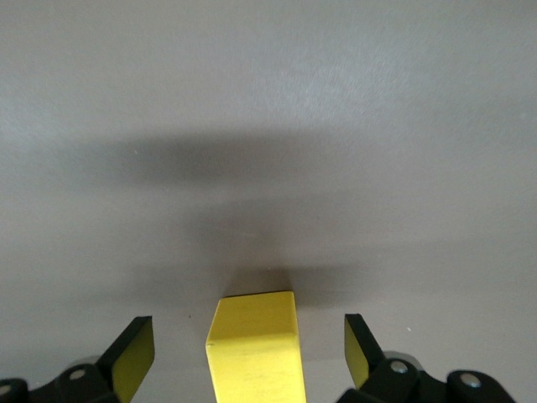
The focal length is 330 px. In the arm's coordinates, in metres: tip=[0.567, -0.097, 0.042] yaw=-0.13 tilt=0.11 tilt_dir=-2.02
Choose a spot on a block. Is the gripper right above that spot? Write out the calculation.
Block: at (256, 346)
Where the gripper would land: (255, 276)
Gap right in the picture ~ 0.004 m
Gap up in the picture ~ -0.020 m
Picture right, in the arm's axes = (cos(yaw), sin(yaw)) = (cos(-0.13), sin(-0.13)) = (0.992, -0.130)
Picture up, in the arm's axes = (-sin(yaw), cos(yaw)) = (0.130, 0.992)
Move = gap right * picture right + gap up * picture up = 0.004 * (0.992, -0.130) + (-0.020) * (0.130, 0.992) = (0.001, -0.020) m
Goal = tip + move = (0.567, -0.097) + (0.001, -0.020) = (0.568, -0.117) m
Length of the move = sqrt(0.001**2 + (-0.020)**2) = 0.02002 m
Lined up (within 0.02 m)? 0.02002 >= 0.02, so no
